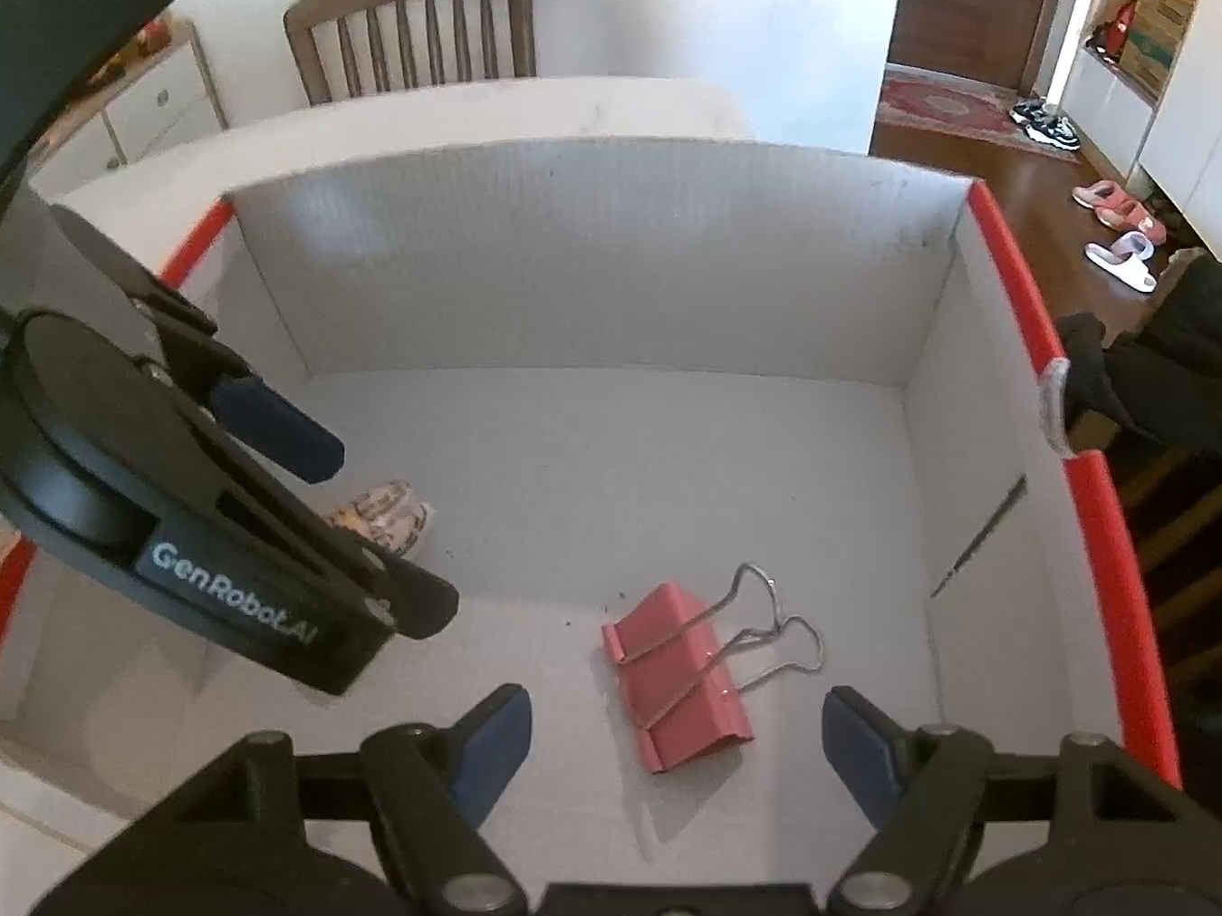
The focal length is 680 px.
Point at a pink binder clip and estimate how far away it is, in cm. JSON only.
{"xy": [682, 696], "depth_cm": 18.9}
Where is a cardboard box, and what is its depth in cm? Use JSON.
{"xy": [1140, 53], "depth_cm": 145.1}
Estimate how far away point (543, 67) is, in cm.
96.4
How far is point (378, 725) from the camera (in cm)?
19.9
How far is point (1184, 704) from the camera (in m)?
0.36
